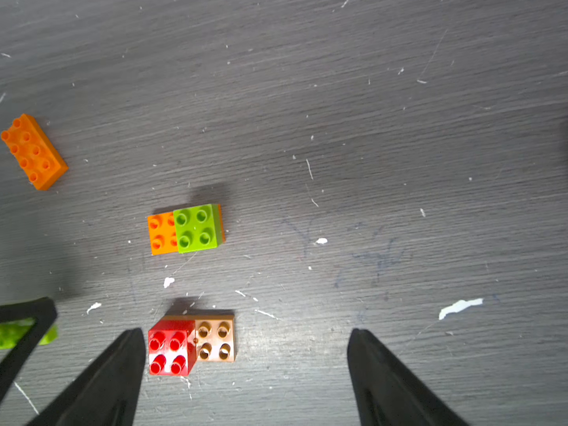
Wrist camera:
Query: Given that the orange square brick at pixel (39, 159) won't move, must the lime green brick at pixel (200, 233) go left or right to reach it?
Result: left
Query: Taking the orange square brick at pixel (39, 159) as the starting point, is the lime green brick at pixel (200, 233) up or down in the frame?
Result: down
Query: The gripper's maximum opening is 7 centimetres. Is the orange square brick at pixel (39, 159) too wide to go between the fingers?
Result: no
